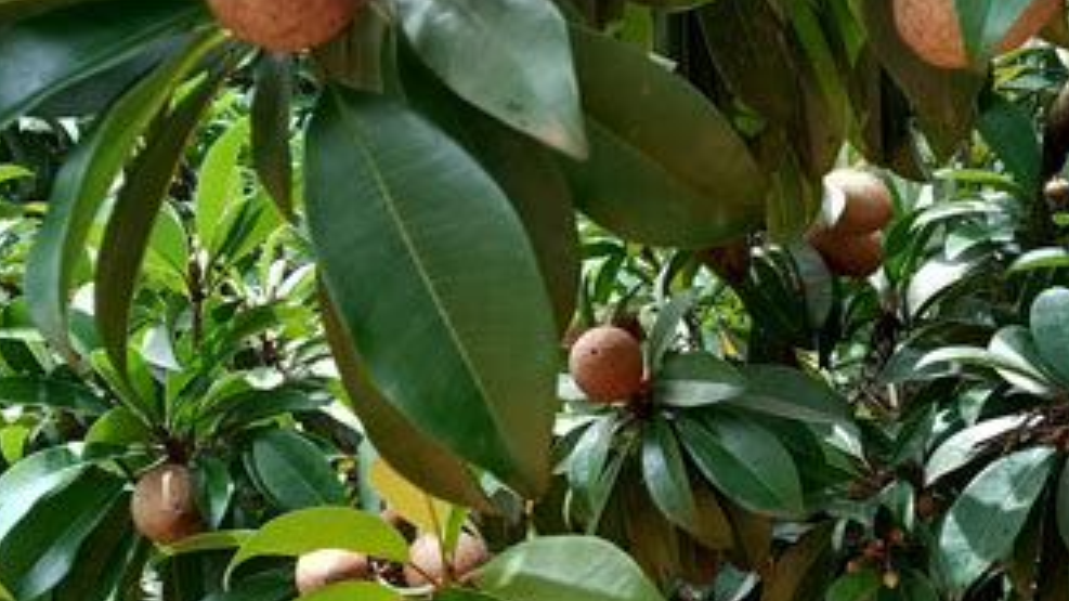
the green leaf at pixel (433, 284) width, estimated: 2.7 inches.
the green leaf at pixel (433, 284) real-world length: 5.8 inches.
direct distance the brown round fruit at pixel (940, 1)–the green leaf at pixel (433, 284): 9.4 inches.
